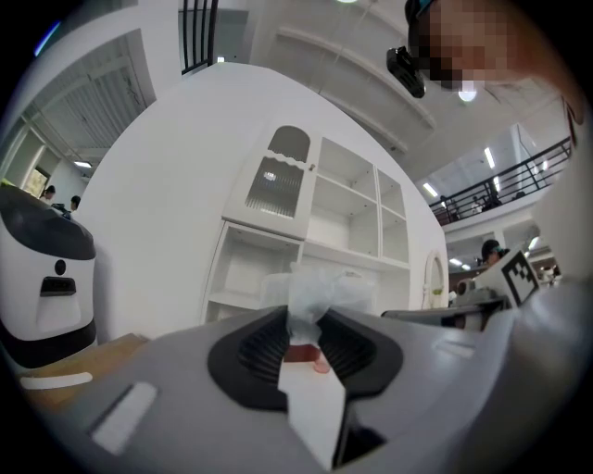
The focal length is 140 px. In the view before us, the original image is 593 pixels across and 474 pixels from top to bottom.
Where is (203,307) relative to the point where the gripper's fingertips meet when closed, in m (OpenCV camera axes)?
(-0.297, 0.163, 0.237)

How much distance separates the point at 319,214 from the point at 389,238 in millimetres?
523

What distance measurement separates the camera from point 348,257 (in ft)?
2.139

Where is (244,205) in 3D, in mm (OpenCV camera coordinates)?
(-188, -109, 455)

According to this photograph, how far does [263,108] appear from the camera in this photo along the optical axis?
881mm

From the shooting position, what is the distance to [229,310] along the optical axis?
473 millimetres

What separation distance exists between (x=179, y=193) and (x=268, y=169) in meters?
0.516

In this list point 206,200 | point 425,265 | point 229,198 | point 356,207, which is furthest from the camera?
point 425,265

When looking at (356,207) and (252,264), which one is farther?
(356,207)

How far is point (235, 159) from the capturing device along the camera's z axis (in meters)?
0.723

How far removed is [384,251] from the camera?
873 mm

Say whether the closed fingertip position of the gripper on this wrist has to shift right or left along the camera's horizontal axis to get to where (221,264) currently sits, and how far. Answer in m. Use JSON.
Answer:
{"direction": "left", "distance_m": 0.289}

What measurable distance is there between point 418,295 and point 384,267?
0.835m

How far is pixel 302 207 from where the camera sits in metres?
0.527

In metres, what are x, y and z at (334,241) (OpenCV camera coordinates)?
(0.213, 0.028, 0.835)

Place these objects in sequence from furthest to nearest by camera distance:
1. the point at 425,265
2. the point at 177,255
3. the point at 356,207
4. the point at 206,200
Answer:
the point at 425,265, the point at 356,207, the point at 206,200, the point at 177,255

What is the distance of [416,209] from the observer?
4.496 ft

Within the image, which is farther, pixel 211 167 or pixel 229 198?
pixel 211 167

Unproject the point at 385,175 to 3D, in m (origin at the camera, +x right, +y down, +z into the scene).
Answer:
(0.602, -0.426, 0.834)

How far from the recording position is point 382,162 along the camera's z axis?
128.1 cm

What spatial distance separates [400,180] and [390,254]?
1.123m

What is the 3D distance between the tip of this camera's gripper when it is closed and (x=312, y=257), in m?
0.666

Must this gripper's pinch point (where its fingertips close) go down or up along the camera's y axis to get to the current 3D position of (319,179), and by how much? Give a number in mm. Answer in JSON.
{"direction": "up", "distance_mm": 327}

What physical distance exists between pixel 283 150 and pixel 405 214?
2.805ft

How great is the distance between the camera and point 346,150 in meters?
0.751

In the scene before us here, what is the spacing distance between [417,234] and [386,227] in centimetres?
72.8

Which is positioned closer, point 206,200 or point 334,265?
point 206,200
